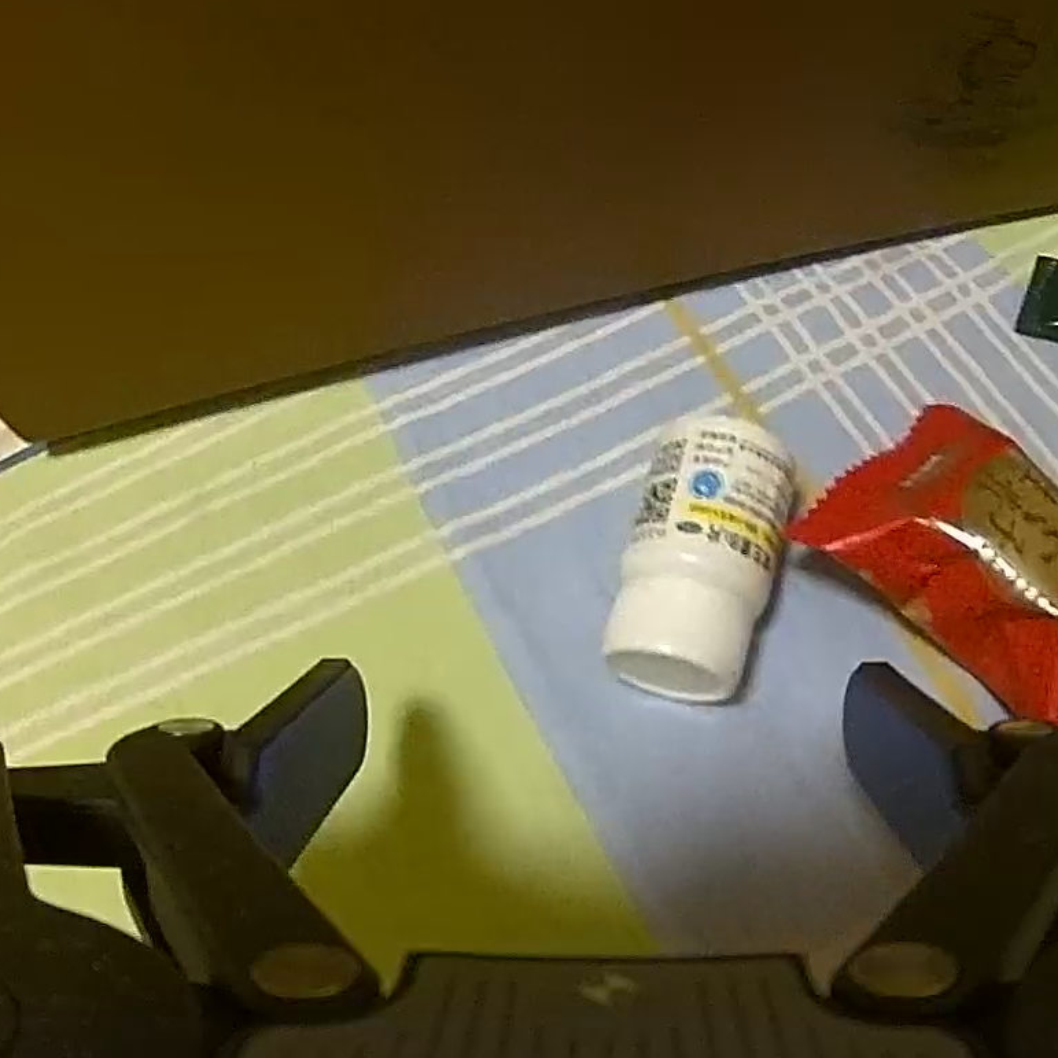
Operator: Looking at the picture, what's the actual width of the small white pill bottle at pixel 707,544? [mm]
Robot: 26
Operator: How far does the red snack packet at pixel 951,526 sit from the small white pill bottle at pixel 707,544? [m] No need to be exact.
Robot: 0.04
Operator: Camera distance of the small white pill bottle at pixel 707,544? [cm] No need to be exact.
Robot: 17
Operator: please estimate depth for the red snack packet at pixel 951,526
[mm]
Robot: 170
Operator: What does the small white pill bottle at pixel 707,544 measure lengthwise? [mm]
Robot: 52
